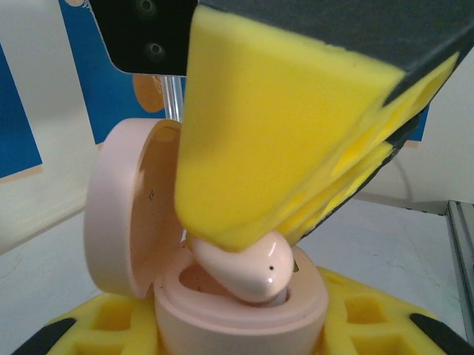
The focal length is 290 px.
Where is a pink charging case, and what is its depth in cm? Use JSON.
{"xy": [237, 318], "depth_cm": 5.6}
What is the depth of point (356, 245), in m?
0.507
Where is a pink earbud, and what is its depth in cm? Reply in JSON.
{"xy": [247, 270], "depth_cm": 5.3}
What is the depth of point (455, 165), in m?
0.602
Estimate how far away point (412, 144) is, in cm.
62.5
